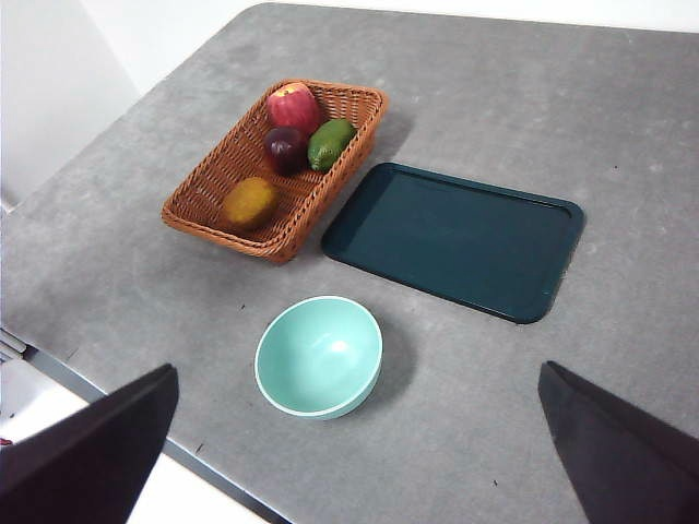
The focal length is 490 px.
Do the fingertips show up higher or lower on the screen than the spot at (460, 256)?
The fingertips are lower in the photo.
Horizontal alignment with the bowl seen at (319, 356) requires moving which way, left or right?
Looks like left.
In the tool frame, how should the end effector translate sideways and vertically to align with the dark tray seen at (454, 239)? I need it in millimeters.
It's 109 mm to the right and 107 mm down.
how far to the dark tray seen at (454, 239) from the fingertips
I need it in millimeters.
448 mm.
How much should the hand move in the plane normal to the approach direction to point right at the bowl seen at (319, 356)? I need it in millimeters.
The sideways and vertical offset from the gripper's axis to the bowl seen at (319, 356) is 39 mm to the left and 196 mm down.
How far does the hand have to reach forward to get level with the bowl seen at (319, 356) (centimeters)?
About 32.1 cm.
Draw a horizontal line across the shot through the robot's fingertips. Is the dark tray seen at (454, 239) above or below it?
The dark tray seen at (454, 239) appears above the robot's fingertips in the shot.
